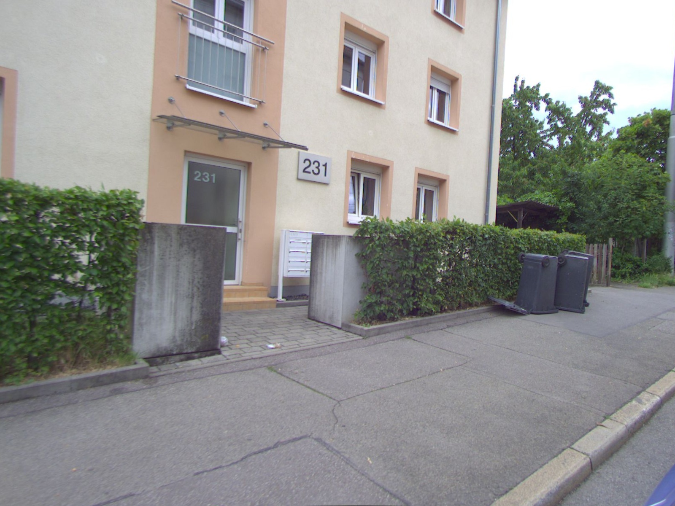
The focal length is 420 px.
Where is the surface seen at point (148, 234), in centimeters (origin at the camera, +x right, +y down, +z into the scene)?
(-175, -17, 397)

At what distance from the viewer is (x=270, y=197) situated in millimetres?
7638

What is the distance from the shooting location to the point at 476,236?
6837 mm

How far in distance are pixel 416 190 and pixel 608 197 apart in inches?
298

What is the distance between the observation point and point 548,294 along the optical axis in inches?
285

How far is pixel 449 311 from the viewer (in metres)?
6.53

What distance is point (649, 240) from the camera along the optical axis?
44.5ft

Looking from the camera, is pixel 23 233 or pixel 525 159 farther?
pixel 525 159

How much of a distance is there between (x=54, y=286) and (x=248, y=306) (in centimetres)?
355

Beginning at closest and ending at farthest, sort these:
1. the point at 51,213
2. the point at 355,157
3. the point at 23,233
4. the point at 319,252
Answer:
the point at 23,233 → the point at 51,213 → the point at 319,252 → the point at 355,157

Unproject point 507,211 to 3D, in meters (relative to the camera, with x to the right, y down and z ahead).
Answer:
(6.49, -1.52, 15.70)

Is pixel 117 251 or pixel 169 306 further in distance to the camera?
pixel 169 306

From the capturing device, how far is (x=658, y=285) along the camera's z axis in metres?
11.9

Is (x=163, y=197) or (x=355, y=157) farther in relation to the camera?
(x=355, y=157)

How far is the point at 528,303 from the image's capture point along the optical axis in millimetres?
7363

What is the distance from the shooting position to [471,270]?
6.80 meters

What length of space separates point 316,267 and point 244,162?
96.5 inches

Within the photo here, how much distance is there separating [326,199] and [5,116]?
16.3 feet

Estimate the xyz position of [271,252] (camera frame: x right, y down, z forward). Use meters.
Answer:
(-1.19, 0.00, 7.72)

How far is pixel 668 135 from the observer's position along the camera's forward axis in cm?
1531

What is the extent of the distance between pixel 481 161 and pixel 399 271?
23.3 ft

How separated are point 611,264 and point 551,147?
405 inches

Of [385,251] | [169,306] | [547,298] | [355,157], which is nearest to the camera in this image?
[169,306]
